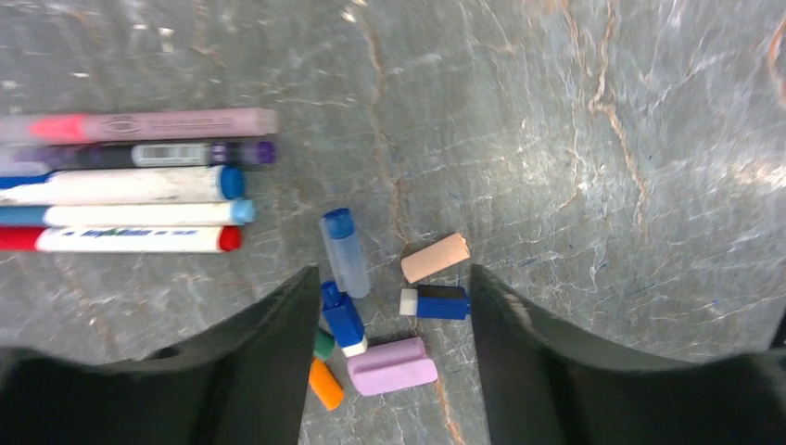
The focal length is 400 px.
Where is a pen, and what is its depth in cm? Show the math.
Pixel: (189, 184)
Opposite edges: (121, 170), (122, 203)
Apparent size = sqrt((122 - 121)^2 + (203 - 170)^2) = 33 px
True size ≈ 1.4 cm
Distance from the camera = focal length * true size / apparent size = 400 * 1.4 / 33 = 17.0 cm
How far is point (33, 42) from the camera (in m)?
0.162
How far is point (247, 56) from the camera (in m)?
0.161
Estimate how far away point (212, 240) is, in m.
0.179
